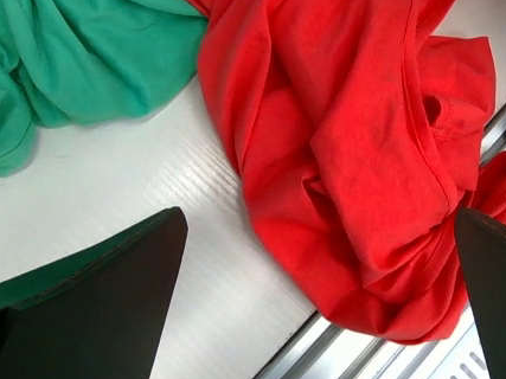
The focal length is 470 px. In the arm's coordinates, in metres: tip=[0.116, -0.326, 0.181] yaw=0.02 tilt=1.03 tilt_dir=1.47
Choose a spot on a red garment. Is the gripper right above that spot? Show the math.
Red garment: pixel (351, 115)
Where the gripper would land: (277, 222)
Error right in the picture ≈ 0.038 m
Error up in the picture ≈ 0.060 m
Picture right, in the arm's axes = (cos(yaw), sin(yaw)) = (cos(0.02), sin(0.02)) = (1.000, 0.020)
Picture up, in the arm's axes = (-sin(yaw), cos(yaw)) = (-0.020, 1.000)
Move = error right × picture right + error up × picture up = 0.038 × (1.000, 0.020) + 0.060 × (-0.020, 1.000) = (0.037, 0.061) m
Target = tip + move = (0.116, -0.326) + (0.037, 0.061) = (0.153, -0.265) m
Length of the move = √(0.037² + 0.061²) = 0.071 m
Lined up (within 0.02 m)? 0.071 ≥ 0.02, so no
